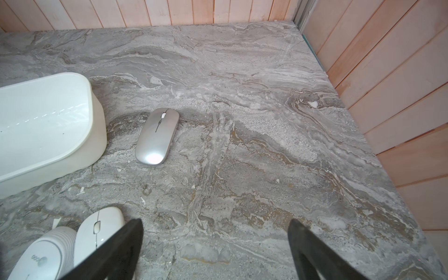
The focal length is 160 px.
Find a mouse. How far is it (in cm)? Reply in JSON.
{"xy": [156, 136], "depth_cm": 27.7}
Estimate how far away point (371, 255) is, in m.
0.227
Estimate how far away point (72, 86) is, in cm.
29.7
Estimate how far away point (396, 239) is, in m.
0.237
